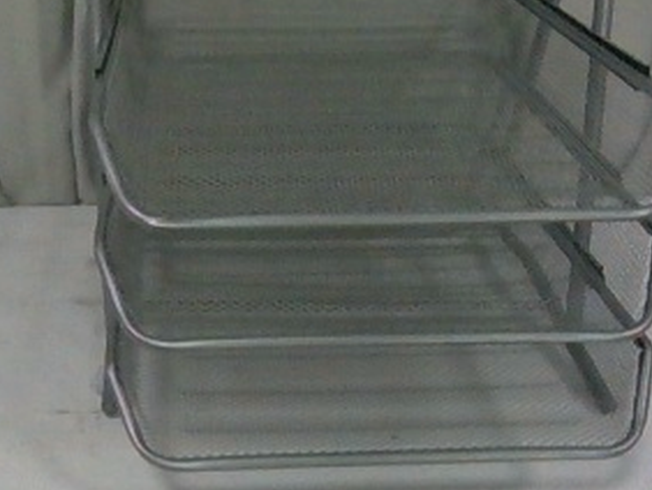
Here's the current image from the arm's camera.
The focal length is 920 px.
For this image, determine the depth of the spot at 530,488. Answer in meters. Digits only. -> 0.496
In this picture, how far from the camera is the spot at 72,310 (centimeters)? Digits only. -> 60.7
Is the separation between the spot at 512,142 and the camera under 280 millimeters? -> No.
